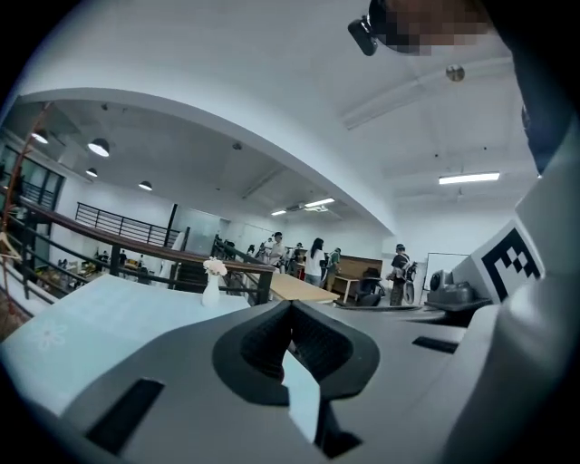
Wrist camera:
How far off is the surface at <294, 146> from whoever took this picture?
1338 mm.
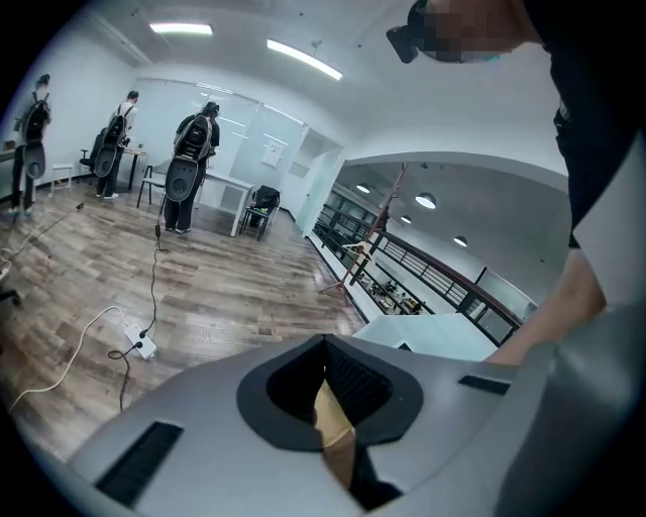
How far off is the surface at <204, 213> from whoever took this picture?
2266 mm.
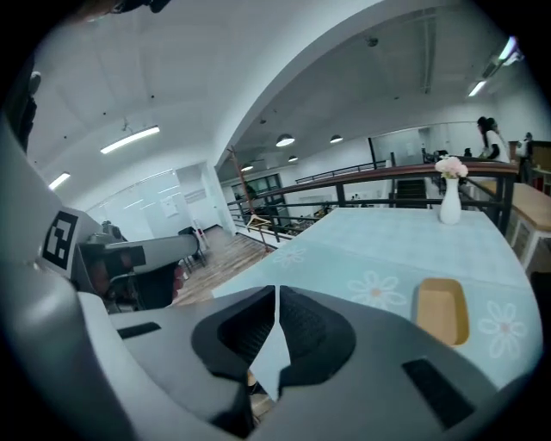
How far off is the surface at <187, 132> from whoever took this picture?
2682 mm.
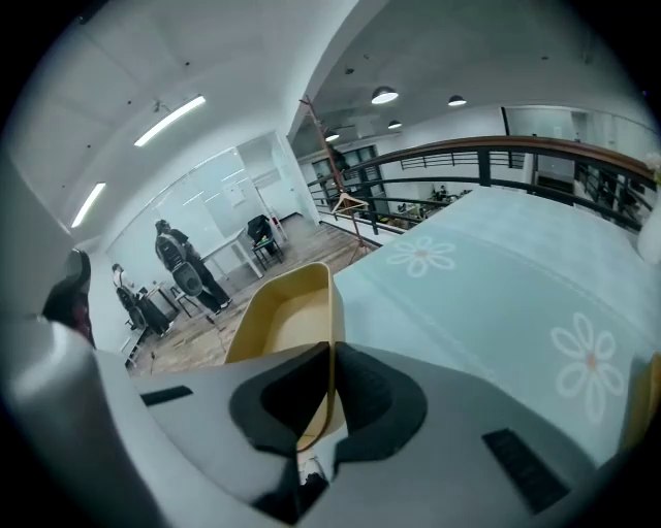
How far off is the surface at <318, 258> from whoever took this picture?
2203 mm.
